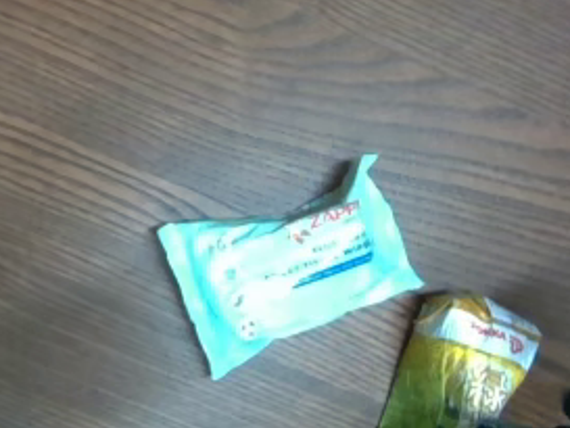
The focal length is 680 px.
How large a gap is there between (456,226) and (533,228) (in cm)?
4.8

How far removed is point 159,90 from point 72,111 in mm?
50

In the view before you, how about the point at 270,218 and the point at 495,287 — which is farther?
the point at 495,287

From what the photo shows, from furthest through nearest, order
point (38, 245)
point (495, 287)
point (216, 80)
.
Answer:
1. point (495, 287)
2. point (216, 80)
3. point (38, 245)

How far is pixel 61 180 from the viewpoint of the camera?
357 millimetres

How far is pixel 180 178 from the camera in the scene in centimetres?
37.4

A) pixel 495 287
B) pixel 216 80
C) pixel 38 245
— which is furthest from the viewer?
pixel 495 287

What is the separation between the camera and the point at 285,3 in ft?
1.30

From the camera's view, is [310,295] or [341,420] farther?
[341,420]

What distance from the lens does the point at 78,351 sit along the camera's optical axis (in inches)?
13.91

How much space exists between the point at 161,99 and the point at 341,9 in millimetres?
118

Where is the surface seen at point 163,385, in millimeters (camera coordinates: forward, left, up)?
(364, 66, -94)

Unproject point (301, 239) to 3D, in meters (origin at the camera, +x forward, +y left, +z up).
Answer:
(0.355, -0.007, -0.013)

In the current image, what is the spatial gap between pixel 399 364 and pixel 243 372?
9.0cm

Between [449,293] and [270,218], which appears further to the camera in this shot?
[449,293]

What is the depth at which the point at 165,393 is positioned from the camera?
36.4 centimetres

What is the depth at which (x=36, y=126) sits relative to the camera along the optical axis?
35.5 centimetres

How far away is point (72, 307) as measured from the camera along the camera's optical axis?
0.35 metres

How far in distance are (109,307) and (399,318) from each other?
0.17 m

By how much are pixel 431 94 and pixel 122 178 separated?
187 millimetres

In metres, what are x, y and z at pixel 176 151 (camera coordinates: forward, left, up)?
(0.374, 0.061, 0.035)

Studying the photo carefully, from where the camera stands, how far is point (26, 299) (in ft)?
1.14

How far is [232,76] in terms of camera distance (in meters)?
0.39
